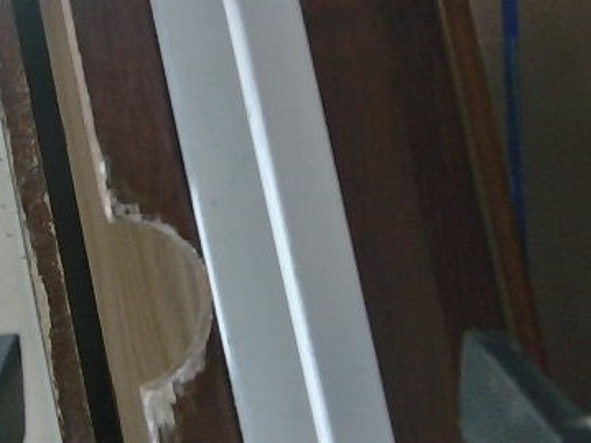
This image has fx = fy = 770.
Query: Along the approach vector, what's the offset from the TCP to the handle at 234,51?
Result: Around 25 mm.
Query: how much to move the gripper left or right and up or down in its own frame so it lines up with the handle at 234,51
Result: 1 mm left and 56 mm up.
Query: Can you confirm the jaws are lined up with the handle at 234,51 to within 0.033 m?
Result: No.
